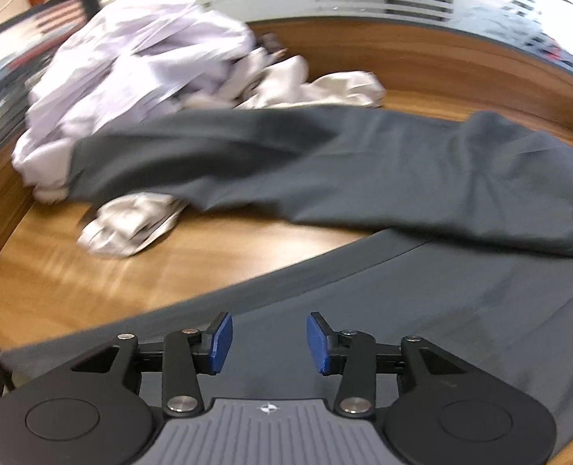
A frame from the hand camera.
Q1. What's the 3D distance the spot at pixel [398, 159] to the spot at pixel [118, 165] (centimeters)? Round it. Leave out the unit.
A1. 31

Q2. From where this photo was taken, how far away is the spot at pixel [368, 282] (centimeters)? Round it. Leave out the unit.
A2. 23

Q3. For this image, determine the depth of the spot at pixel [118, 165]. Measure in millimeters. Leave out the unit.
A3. 301

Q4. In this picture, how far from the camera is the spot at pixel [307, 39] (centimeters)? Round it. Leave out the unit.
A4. 45

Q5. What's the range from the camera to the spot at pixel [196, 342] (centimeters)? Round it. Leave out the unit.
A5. 10

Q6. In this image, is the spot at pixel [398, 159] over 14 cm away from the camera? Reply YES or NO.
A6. YES

